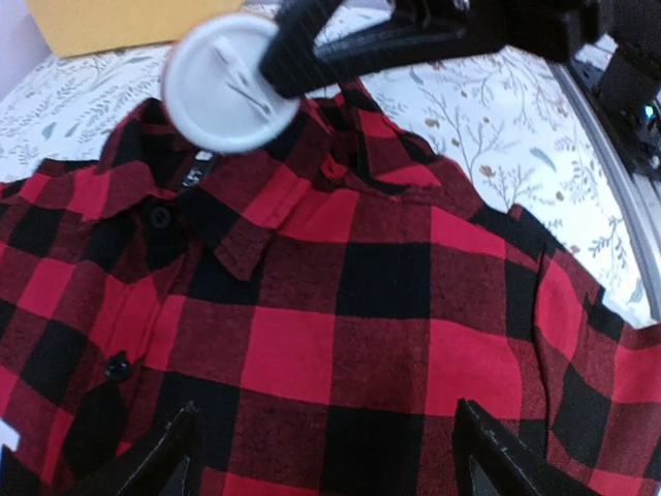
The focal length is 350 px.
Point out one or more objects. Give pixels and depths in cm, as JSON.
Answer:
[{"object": "brooch", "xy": [229, 82], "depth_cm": 8.6}]

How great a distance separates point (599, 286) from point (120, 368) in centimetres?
26.1

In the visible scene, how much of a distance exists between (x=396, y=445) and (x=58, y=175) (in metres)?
0.28

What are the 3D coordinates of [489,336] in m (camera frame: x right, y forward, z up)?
(0.068, 0.134, -0.039)

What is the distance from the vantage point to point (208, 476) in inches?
4.65

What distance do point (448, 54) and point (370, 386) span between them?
0.12m

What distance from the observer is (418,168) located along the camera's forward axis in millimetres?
201

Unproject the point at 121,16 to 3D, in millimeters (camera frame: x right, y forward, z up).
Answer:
(-232, 292, 255)

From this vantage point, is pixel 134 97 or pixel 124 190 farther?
pixel 134 97

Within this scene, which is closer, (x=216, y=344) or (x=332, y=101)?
(x=216, y=344)

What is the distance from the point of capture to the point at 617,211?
20.1 cm

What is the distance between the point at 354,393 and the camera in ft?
0.43

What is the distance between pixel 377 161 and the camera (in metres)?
0.21

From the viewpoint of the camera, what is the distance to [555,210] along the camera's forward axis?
0.20 meters

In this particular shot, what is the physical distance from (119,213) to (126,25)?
28.7 centimetres

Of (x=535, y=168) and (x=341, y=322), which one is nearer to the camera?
(x=341, y=322)

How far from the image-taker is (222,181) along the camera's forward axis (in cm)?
17.3

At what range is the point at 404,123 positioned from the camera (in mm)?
243
